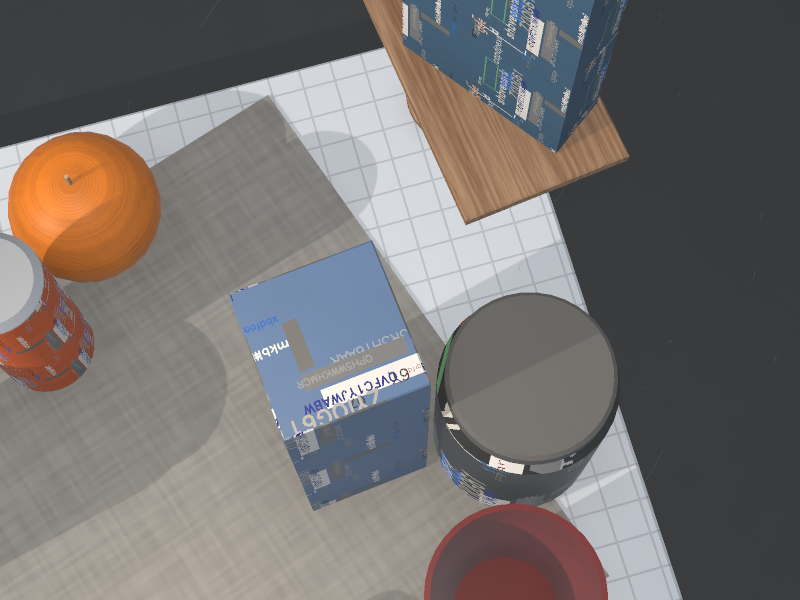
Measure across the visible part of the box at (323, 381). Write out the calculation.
Physical size ≈ 6.7 cm
Endpoints: (269, 403), (415, 346)
Size in pixels = √((415 − 269)² + (403 − 346)²) = 157 px
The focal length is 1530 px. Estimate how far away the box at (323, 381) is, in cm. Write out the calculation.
Depth = focal length × physical size ÷ size in pixels = 1530 × 6.7 ÷ 157 = 65.3 cm
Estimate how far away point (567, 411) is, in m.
0.716
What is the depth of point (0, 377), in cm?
86.9
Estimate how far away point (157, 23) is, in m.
1.937
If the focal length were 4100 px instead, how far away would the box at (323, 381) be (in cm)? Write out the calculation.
Depth = focal length × physical size ÷ size in pixels = 4100 × 6.7 ÷ 157 = 175.0 cm
